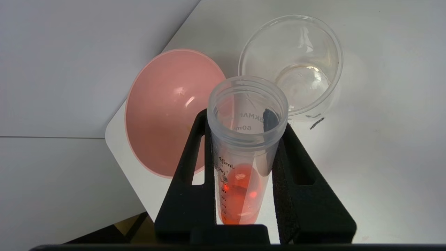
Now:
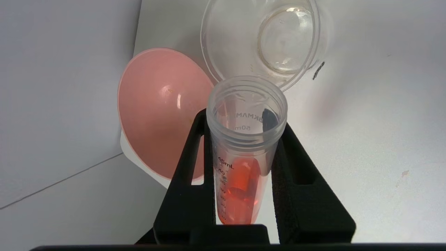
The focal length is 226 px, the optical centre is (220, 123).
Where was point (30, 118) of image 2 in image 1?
[48, 62]
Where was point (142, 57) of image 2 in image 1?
[177, 53]
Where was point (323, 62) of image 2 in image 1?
[323, 118]
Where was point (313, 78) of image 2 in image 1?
[311, 128]
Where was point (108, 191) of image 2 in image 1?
[69, 171]
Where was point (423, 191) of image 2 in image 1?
out of view
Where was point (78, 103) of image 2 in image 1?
[95, 70]
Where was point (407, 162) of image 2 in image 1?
[369, 228]
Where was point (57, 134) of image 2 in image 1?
[61, 89]
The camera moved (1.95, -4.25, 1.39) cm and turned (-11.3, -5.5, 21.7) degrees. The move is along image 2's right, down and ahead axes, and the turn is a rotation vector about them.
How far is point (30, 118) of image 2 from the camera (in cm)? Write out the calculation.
In image 1: (48, 62)
Lens distortion: small
Without the rotation = (48, 62) rotated by (11.3, 5.5, -21.7) degrees = (55, 83)
Parallax in y = 83 - 118 = -35 px
Pixels from centre = 83 - 123 = -40 px
Depth = (focal length * move down - pixels from centre * move ahead) / parallax = (226 * (-4.25) - (-40) * 1.39) / (-35) = (-960.5 - (-55.6)) / (-35) = -904.9 / (-35) = 25.9 cm
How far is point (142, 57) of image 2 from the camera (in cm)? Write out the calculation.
In image 1: (177, 53)
Lens distortion: small
Without the rotation = (177, 53) rotated by (11.3, 5.5, -21.7) degrees = (164, 22)
Parallax in y = 22 - 57 = -35 px
Pixels from centre = 22 - 123 = -101 px
Depth = (focal length * move down - pixels from centre * move ahead) / parallax = (226 * (-4.25) - (-101) * 1.39) / (-35) = (-960.5 - (-140.39)) / (-35) = -820.11 / (-35) = 23.4 cm
